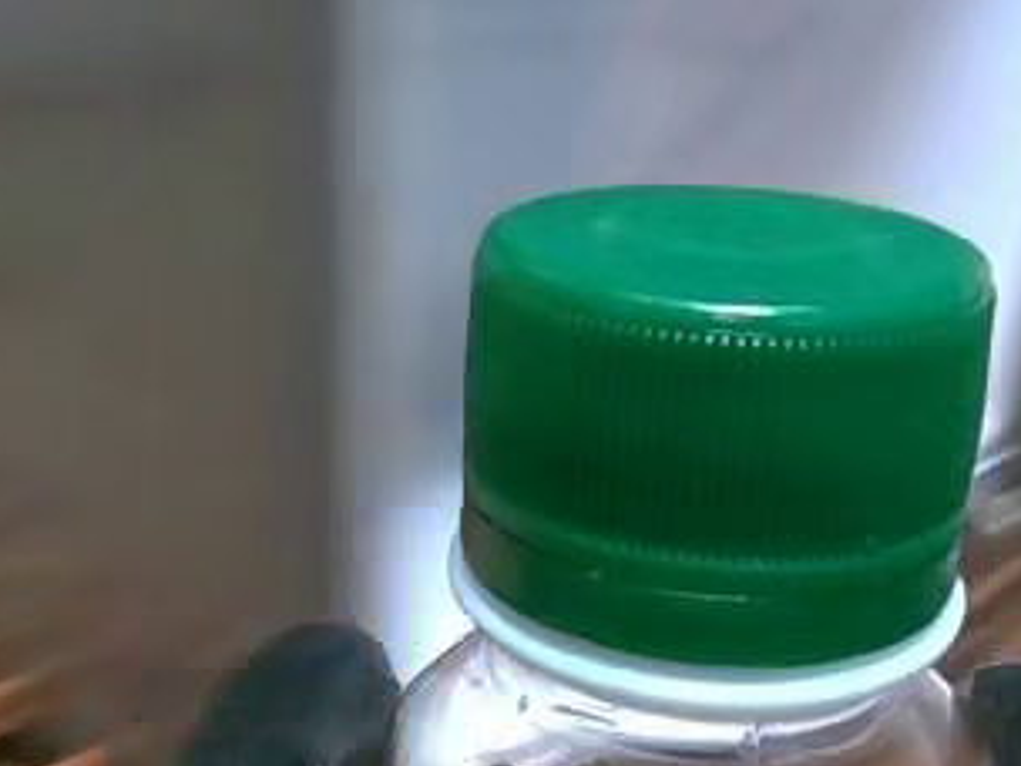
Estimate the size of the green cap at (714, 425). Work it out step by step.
Physical size ~ 2.9 cm
Opposite edges: (469, 404), (974, 448)
Size in the image = sqrt((974 - 469)**2 + (448 - 404)**2) = 507 px
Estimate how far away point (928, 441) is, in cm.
7.3
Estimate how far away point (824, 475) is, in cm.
7.1
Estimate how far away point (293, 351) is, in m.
0.27
